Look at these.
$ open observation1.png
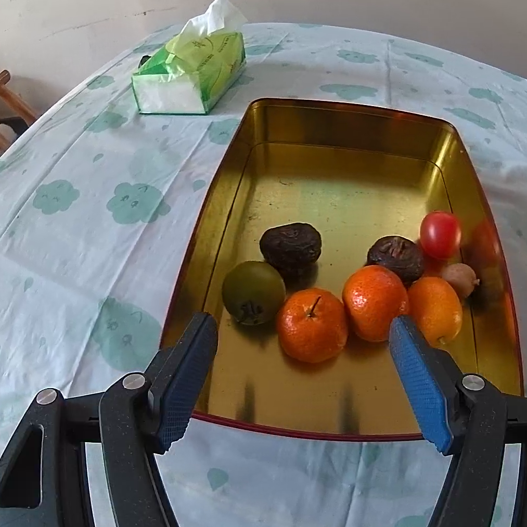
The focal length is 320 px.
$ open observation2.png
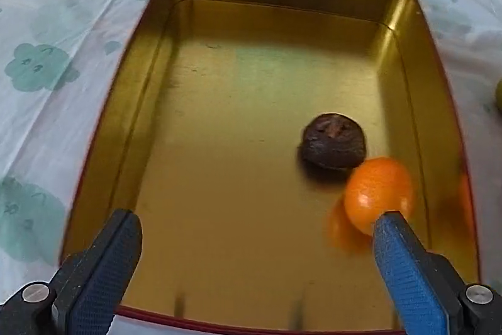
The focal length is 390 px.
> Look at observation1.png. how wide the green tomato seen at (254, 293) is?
3.5 cm
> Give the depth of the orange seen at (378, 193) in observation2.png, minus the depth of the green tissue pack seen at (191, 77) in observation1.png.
-10.9 cm
